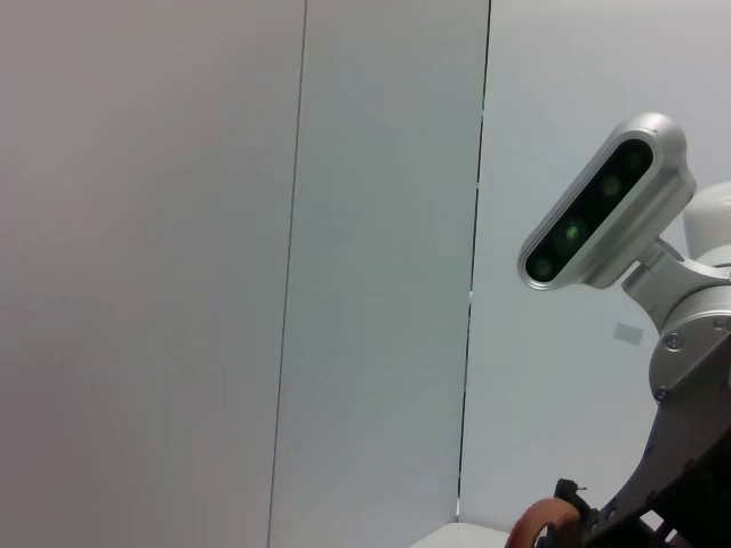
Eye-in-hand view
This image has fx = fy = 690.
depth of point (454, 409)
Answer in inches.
The range from the camera to point (454, 409) is 35.0in.
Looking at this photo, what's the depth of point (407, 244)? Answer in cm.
The distance from the camera to point (407, 244) is 75.1cm.
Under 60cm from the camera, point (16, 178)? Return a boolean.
true
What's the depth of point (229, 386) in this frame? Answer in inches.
From the viewpoint of this photo, point (229, 386) is 20.2in away.
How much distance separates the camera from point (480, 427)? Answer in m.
Point (480, 427) has a depth from the camera of 0.911m.
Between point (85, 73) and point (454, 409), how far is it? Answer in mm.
Measured point to point, point (454, 409) and point (85, 73) are 635mm apart.
